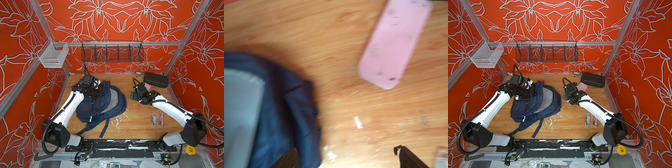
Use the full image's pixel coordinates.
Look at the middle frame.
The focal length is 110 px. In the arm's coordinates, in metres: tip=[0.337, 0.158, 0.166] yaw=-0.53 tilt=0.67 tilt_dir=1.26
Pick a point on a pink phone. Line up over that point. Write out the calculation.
Pink phone: at (394, 44)
Going straight down, the gripper lands at: (359, 127)
Gap right in the picture ~ 0.084 m
Gap up in the picture ~ 0.170 m
Picture right, in the arm's axes = (cos(yaw), sin(yaw)) = (cos(-0.53), sin(-0.53)) = (0.863, -0.506)
Picture up, in the arm's axes = (-sin(yaw), cos(yaw)) = (0.506, 0.863)
Move = gap right * picture right + gap up * picture up = 0.084 * (0.863, -0.506) + 0.170 * (0.506, 0.863) = (0.159, 0.104) m
Goal = tip + move = (0.337, 0.158) + (0.159, 0.104) = (0.496, 0.262) m
Length of the move = sqrt(0.159**2 + 0.104**2) = 0.190 m
Lined up to begin with (within 0.02 m)? 0.190 >= 0.02, so no
